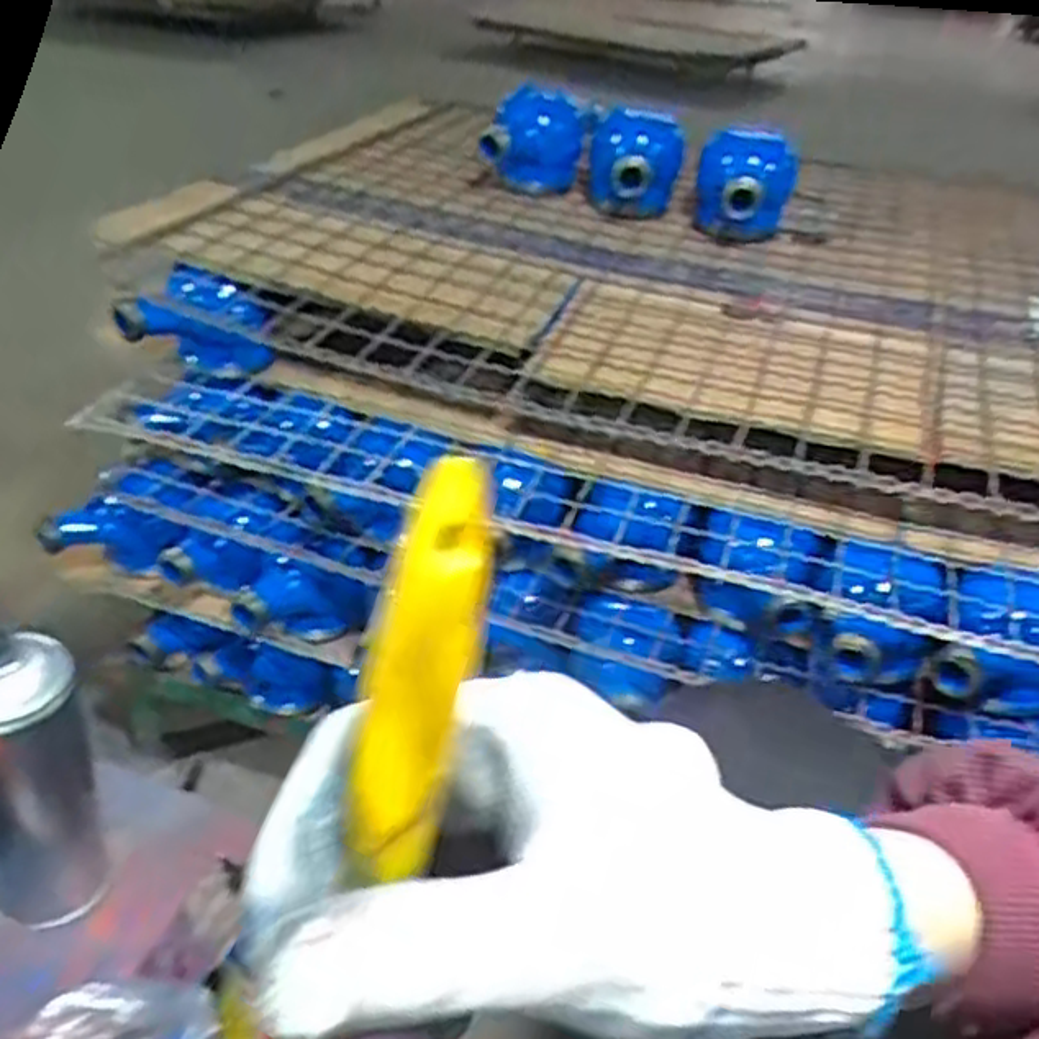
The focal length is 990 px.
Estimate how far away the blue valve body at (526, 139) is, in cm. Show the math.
Edges: (530, 85), (530, 194)
Actual size ≈ 9.8 cm
Size in pixels = 194 − 85 = 109 px
Depth = focal length × actual size / size in pixels = 990 × 9.8 / 109 = 89.0 cm
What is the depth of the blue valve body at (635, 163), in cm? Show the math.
Edges: (637, 109), (637, 219)
Actual size ≈ 9.6 cm
Size in pixels = 219 − 109 = 110 px
Depth = focal length × actual size / size in pixels = 990 × 9.6 / 110 = 86.4 cm
